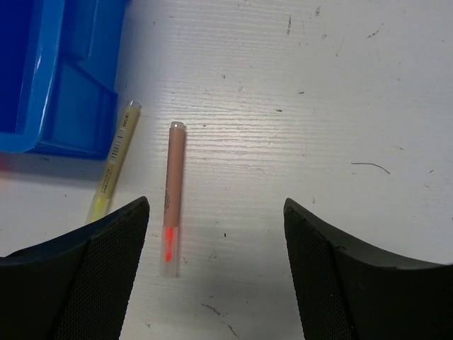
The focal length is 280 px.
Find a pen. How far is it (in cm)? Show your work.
Location: (177, 137)
Endpoints: (167, 277), (178, 121)
Span in the image = sqrt((178 - 167)**2 + (277 - 121)**2) = 156 px
Real span ~ 11.9 cm
Depth = focal length * real span / span in the image = 280 * 11.9 / 156 = 21.4 cm
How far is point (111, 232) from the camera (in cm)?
10.2
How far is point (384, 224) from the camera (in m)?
0.202
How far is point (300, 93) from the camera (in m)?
0.213
